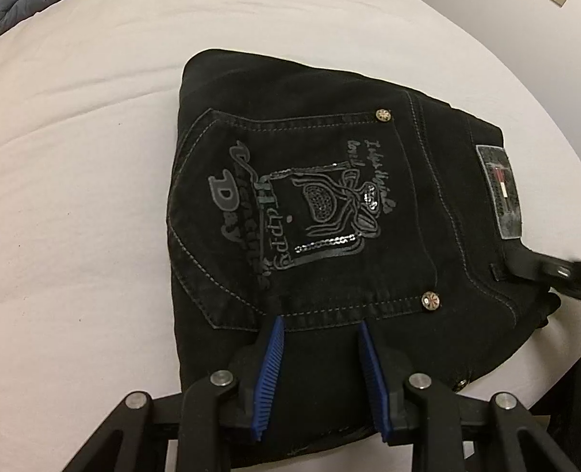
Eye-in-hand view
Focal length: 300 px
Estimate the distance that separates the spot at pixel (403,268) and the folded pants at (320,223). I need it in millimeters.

48 millimeters.

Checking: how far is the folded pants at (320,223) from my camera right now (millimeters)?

143 millimeters.

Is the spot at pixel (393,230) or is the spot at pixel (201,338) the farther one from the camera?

The spot at pixel (393,230).

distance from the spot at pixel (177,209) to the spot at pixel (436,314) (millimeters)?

135 millimeters.

